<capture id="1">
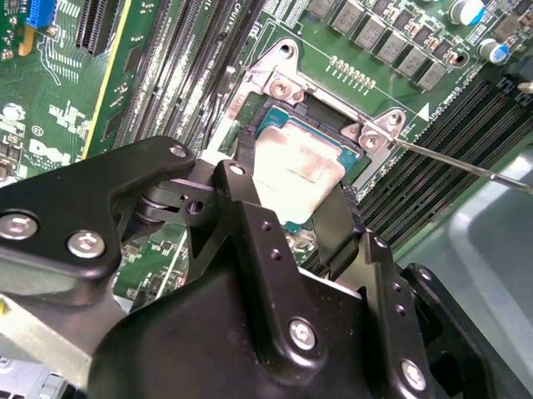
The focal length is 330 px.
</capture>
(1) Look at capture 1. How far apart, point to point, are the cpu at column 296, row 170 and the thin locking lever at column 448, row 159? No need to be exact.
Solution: Around 6 cm.
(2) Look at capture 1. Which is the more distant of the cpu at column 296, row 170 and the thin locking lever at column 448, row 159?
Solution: The cpu, I'd say.
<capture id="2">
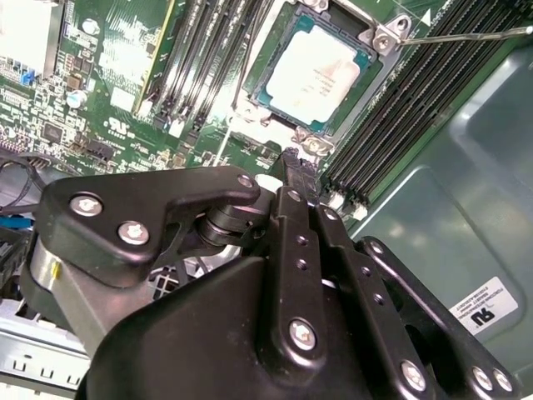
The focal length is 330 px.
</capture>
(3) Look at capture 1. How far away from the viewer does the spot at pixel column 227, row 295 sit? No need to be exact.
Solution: Around 7 cm.
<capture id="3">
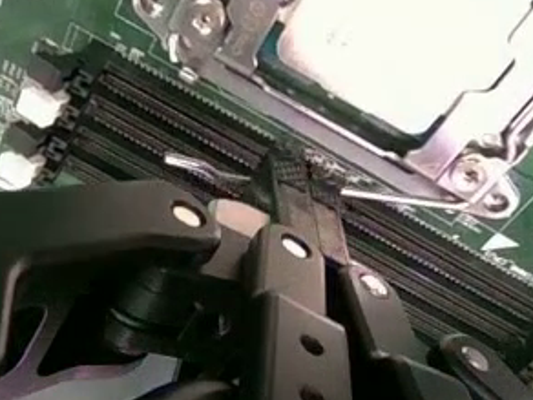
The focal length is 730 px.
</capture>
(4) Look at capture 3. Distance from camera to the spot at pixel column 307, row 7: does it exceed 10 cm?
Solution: yes
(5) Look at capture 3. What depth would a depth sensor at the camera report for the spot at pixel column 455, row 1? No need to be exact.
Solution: 15 cm.
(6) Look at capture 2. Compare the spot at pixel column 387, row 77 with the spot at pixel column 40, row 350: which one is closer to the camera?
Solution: Looks like the spot at pixel column 387, row 77.
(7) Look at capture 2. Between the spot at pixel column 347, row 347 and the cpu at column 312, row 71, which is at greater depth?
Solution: It would be the cpu at column 312, row 71.
